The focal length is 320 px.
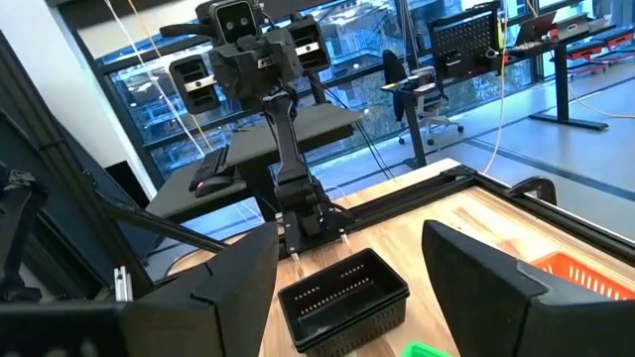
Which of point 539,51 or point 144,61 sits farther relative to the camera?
point 144,61

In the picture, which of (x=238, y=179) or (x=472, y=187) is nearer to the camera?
(x=472, y=187)

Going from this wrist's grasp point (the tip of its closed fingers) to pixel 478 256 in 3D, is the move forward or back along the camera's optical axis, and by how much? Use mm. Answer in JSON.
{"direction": "back", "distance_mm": 32}

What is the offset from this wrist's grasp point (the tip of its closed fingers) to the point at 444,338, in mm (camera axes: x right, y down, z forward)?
(139, 180, 285)

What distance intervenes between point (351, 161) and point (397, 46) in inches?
54.07

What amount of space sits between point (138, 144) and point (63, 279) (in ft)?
4.77

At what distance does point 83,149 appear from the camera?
9.550 feet

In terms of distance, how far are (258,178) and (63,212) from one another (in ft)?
7.08

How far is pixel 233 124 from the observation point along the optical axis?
3.44m

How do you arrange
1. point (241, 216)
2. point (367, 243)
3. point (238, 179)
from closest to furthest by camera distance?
point (367, 243)
point (238, 179)
point (241, 216)

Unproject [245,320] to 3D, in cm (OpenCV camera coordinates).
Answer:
(-1.8, 3.2, 7.2)

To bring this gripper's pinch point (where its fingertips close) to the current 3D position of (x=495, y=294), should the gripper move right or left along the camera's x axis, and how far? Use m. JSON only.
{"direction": "right", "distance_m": 0.026}

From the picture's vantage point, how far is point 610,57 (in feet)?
12.26

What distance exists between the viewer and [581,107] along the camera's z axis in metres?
3.11

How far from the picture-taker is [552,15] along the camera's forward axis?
2.44 meters

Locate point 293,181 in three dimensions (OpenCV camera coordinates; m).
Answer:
(-0.060, 0.007, 0.626)

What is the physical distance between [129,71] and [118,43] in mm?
266

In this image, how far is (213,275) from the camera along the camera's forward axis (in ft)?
0.22

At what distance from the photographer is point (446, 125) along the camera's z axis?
12.287 ft

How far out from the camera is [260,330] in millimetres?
83

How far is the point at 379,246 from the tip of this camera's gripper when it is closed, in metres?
0.52

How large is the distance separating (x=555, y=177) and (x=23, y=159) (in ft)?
12.22

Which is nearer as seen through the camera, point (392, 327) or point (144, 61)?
point (392, 327)

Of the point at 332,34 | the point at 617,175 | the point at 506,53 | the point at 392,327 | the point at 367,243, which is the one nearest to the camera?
the point at 392,327

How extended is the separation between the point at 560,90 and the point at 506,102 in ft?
3.40

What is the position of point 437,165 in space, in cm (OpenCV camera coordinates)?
(29.8, -3.5, 84.4)

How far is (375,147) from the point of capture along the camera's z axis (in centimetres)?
383.5
